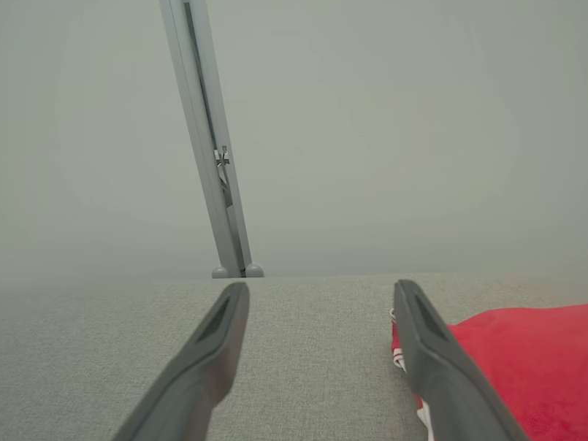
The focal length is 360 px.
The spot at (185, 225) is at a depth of 0.788 m.
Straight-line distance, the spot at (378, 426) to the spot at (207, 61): 0.636 m.
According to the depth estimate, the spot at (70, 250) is 0.859 m from the camera.
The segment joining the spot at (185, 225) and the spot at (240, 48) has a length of 0.372 m.
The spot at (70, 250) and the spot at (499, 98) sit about 0.947 m from each other.
